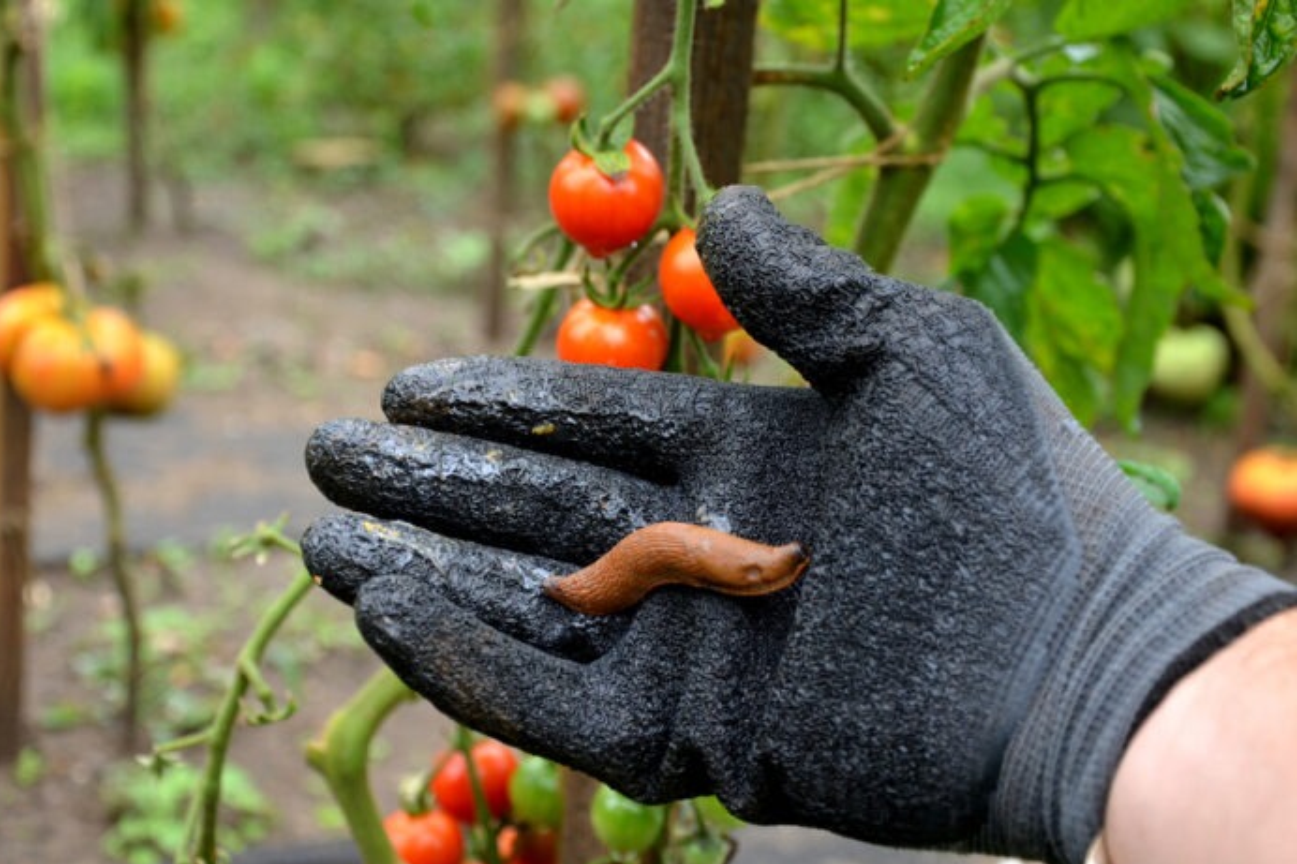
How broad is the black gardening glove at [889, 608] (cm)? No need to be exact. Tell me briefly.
About 13cm, judging by the image.

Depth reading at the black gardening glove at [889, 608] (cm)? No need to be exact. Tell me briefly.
Approximately 53cm.

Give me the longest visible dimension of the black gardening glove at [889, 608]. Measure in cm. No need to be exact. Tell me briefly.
Probably 23cm.

